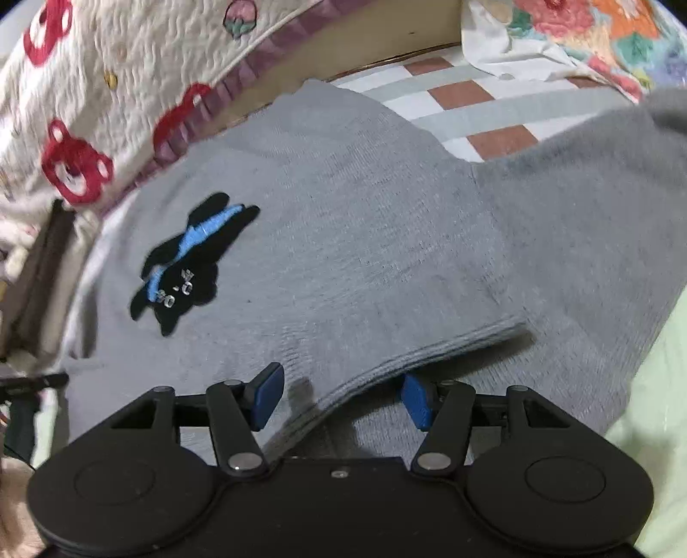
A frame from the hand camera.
Which would the camera see as farther away: pixel (345,171) or pixel (229,310)?
1: pixel (345,171)
2: pixel (229,310)
1
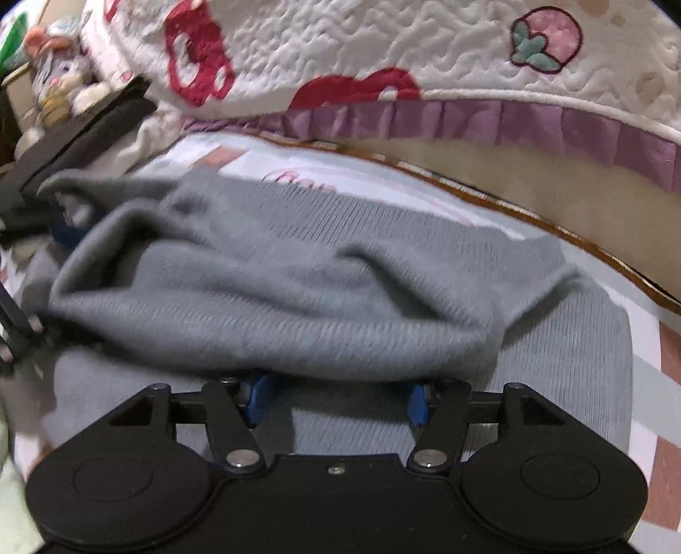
Which would the camera see as farther away: pixel (137,150) or pixel (385,73)?
1: pixel (385,73)
2: pixel (137,150)
2
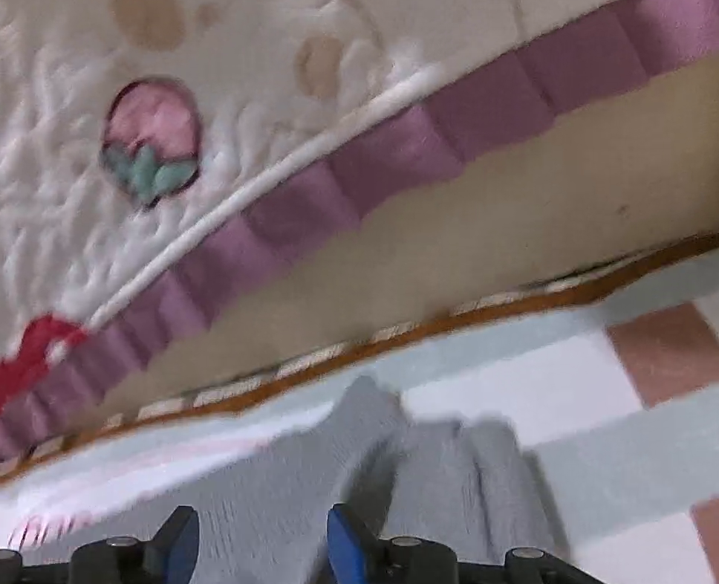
Which would the camera see as farther away: pixel (437,570) or pixel (56,522)?
1: pixel (437,570)
2: pixel (56,522)
2
